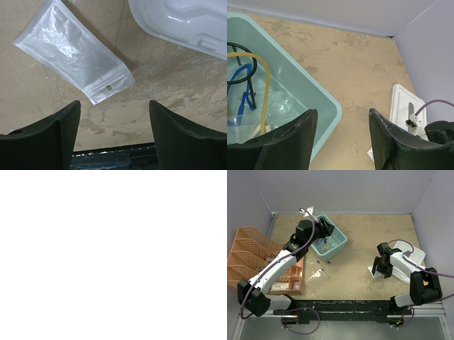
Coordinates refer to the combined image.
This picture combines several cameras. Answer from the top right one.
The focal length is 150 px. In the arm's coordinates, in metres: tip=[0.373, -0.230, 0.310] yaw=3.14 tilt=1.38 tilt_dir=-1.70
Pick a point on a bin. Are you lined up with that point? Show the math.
Bin: pixel (334, 106)
Spot straight below the gripper: (283, 147)
Error right in the picture ≈ 0.062 m
Error up in the picture ≈ 0.070 m
Picture right, in the arm's axes = (cos(yaw), sin(yaw)) = (cos(3.14), sin(3.14)) = (-1.000, 0.002)
Picture up, in the arm's axes = (-sin(yaw), cos(yaw)) = (-0.002, -1.000)
Move = error right × picture right + error up × picture up = 0.062 × (-1.000, 0.002) + 0.070 × (-0.002, -1.000) = (-0.062, -0.070) m
Target = tip + move = (0.373, -0.230) + (-0.062, -0.070) = (0.311, -0.300) m
Distance to move = √((-0.062)² + (-0.070)²) = 0.094 m
Lined up (within 0.02 m)? 0.094 ≥ 0.02, so no
